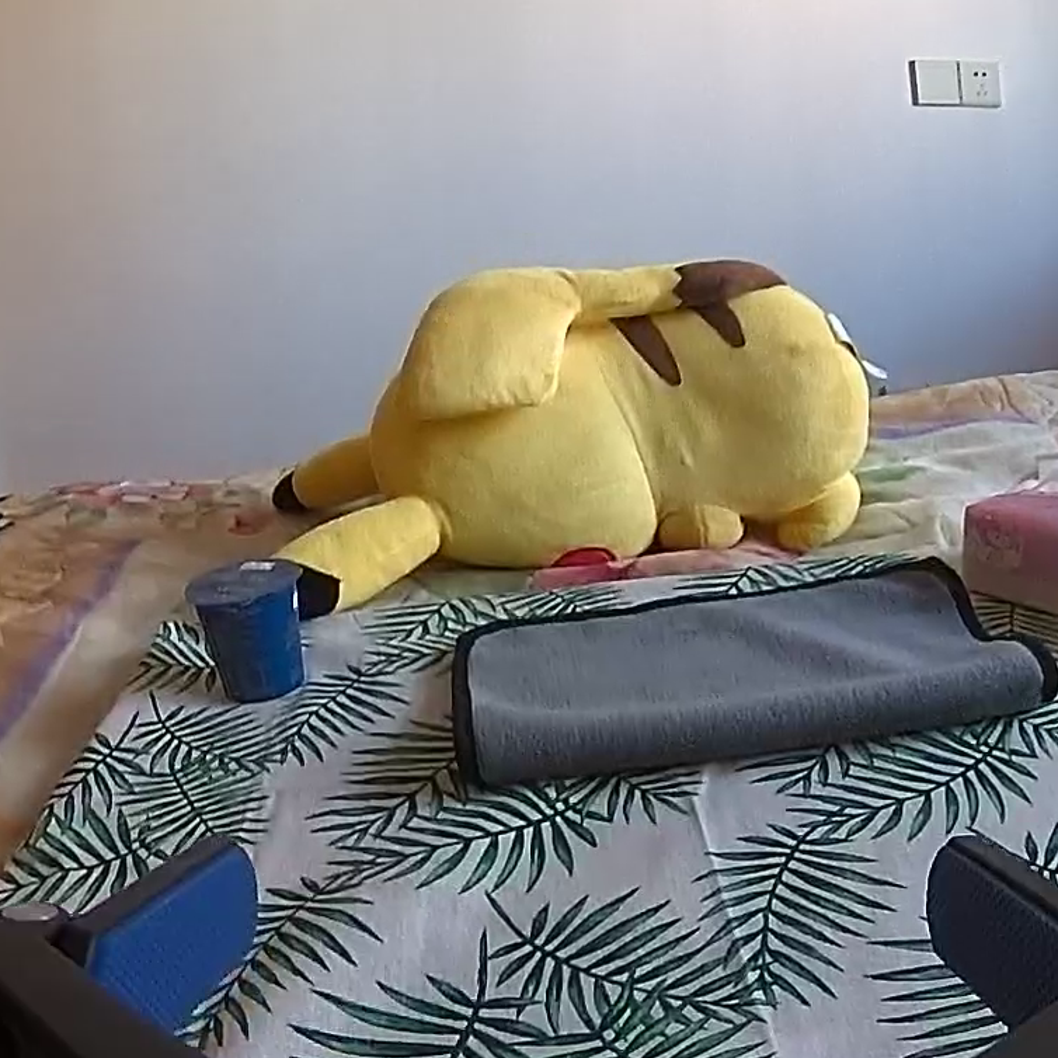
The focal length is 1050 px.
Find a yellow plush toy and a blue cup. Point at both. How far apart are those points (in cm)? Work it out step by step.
Yellow plush toy: at (554, 414), depth ≈ 72.4 cm
Blue cup: at (250, 604), depth ≈ 53.6 cm
Difference across the image ≈ 20.4 cm
Depth difference = 72.4 − 53.6 = 18.8 cm
Straight-line distance = √(difference across the image² + depth difference²) = √(20.4² + 18.8²) = 27.7 cm
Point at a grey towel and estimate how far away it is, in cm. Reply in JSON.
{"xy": [686, 681], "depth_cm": 52.1}
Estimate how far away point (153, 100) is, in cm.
150.7
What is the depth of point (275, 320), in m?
1.684
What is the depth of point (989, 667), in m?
0.474
